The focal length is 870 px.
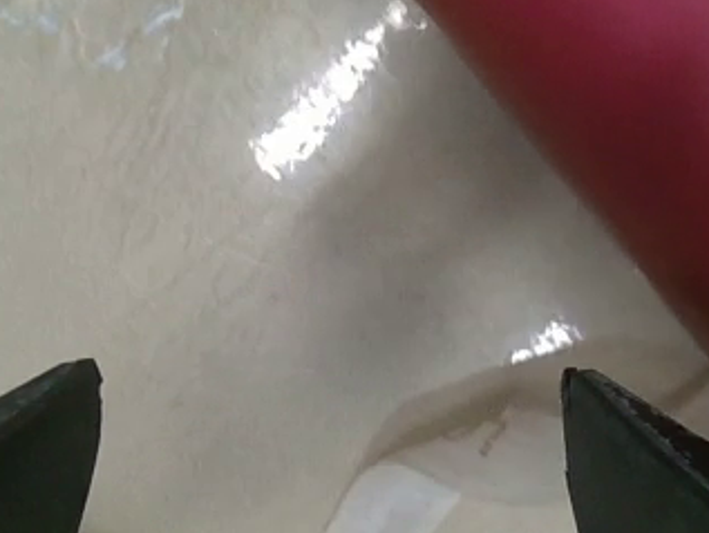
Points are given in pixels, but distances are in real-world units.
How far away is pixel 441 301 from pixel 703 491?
0.383 feet

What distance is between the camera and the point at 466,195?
19.6cm

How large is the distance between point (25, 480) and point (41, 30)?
0.13 meters

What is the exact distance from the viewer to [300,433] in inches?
8.88

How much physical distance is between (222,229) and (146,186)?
0.071ft

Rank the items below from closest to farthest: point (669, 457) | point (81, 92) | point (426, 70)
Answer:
point (669, 457), point (426, 70), point (81, 92)

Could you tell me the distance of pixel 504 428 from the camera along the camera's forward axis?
8.33 inches

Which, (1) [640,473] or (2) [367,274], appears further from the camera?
(2) [367,274]

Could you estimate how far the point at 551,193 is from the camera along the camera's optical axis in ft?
0.63

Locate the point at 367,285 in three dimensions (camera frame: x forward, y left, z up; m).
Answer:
(0.208, -0.003, -0.004)

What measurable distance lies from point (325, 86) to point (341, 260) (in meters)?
0.04

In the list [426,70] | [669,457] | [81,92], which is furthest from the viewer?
[81,92]

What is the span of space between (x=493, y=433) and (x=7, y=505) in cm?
12.8

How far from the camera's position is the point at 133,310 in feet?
0.74

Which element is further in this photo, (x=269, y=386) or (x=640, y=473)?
(x=269, y=386)

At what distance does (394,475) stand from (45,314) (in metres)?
0.10

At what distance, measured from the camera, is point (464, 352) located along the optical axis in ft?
0.68

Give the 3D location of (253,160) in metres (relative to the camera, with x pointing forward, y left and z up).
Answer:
(0.205, 0.024, 0.025)

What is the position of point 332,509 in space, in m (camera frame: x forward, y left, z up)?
(0.231, 0.006, -0.064)

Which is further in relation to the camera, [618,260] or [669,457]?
[618,260]

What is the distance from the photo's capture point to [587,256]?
19.4cm

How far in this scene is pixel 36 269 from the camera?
229 millimetres

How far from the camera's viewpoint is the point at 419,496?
0.22 meters
